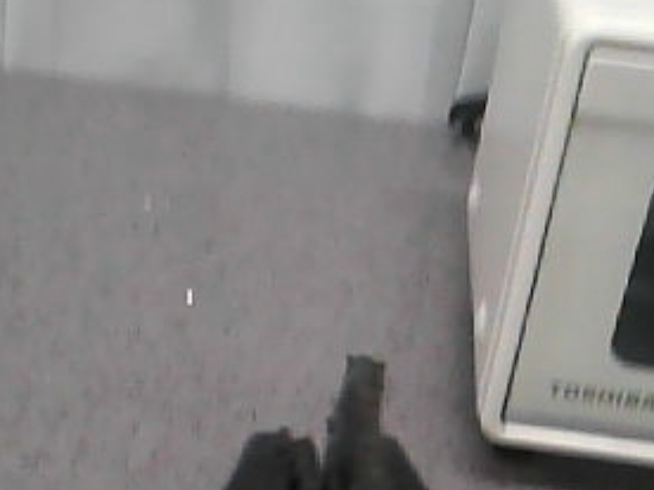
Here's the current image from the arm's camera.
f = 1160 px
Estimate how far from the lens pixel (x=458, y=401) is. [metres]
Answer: The camera is 0.520m from pixel (x=458, y=401).
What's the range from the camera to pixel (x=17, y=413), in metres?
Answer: About 0.483m from the camera.
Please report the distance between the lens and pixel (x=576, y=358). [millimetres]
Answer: I'd estimate 436mm.
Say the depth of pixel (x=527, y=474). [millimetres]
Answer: Maybe 480mm.
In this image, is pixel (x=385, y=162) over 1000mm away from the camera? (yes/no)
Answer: no
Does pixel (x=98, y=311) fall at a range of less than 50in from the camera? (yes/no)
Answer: yes
